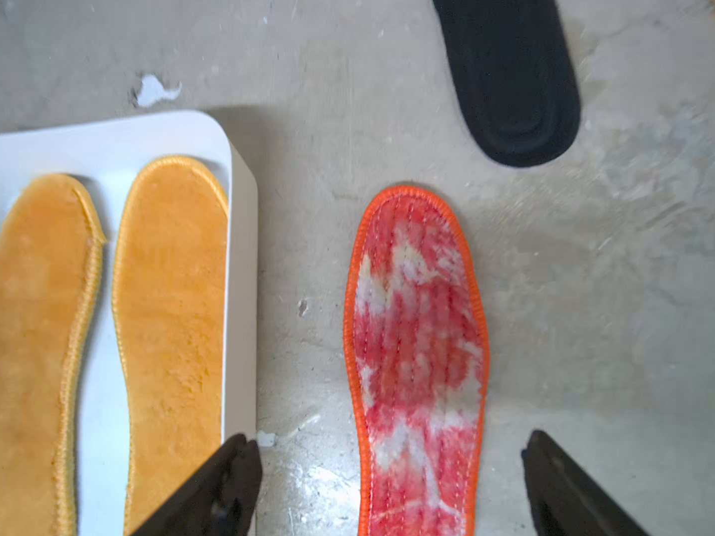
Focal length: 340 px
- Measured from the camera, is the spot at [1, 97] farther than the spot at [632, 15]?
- Yes
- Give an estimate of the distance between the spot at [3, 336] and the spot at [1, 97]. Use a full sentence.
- The segment joining the spot at [3, 336] and the spot at [1, 97] has a length of 16.1 cm.
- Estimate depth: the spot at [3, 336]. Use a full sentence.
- Along the camera's viewing axis, the spot at [3, 336] is 20.5 cm out.
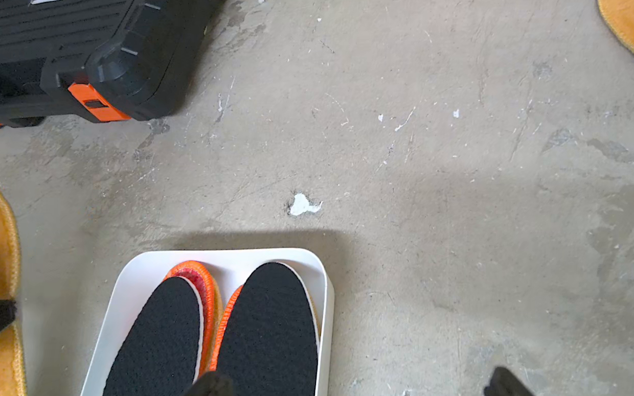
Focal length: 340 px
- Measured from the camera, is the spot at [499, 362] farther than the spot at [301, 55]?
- No
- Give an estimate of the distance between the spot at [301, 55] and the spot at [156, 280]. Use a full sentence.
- The segment joining the spot at [301, 55] and the spot at [156, 280] has a length of 26.6 cm.
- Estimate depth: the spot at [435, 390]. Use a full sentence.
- Along the camera's viewing axis, the spot at [435, 390] is 23.1 cm out.
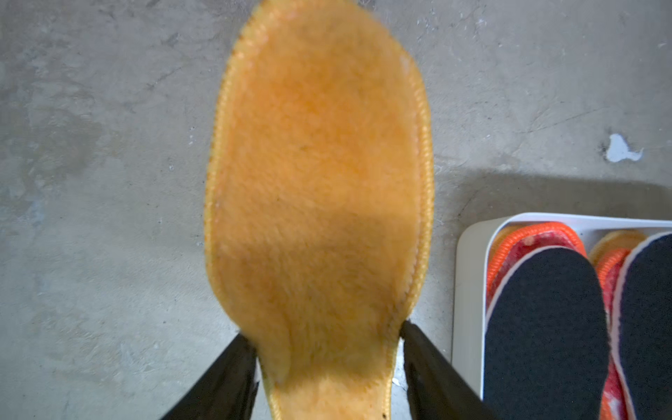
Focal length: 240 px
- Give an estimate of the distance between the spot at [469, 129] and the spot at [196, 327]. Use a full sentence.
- The segment joining the spot at [469, 129] and the spot at [196, 327] has a length of 23.4 cm.
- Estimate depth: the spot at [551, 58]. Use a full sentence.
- Along the camera's viewing axis, the spot at [551, 58] is 18.1 cm out.
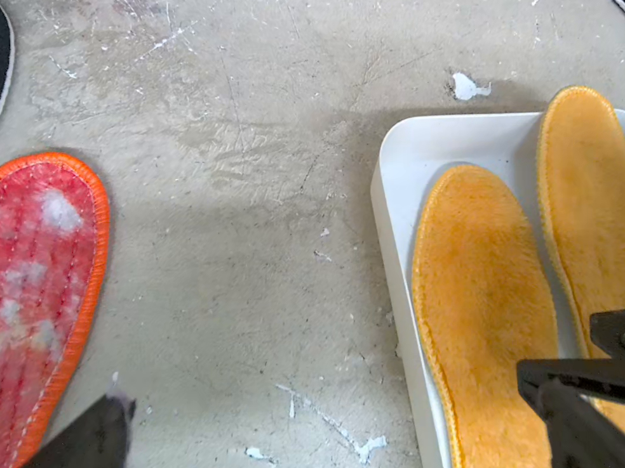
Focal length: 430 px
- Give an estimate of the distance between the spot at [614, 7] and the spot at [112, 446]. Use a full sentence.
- The segment joining the spot at [614, 7] and the spot at [112, 446] has a length of 44.6 cm.
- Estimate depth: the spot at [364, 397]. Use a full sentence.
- Along the camera's viewing axis, the spot at [364, 397] is 21.7 cm out.
